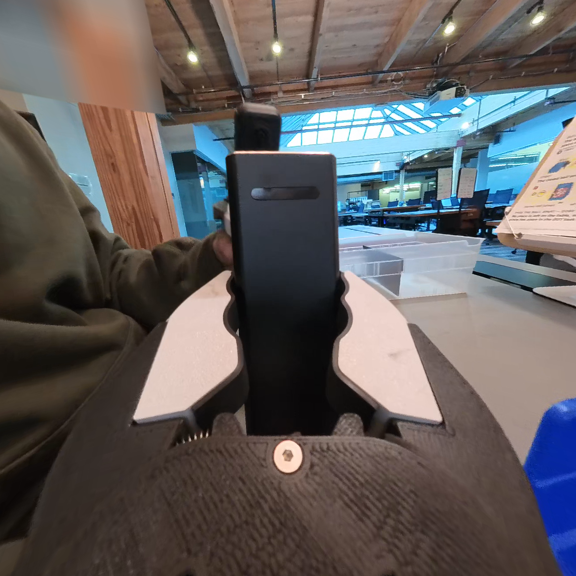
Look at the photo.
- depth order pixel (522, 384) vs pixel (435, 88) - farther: pixel (435, 88)
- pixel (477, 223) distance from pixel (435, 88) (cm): 288
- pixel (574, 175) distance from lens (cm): 36
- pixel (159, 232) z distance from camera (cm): 90
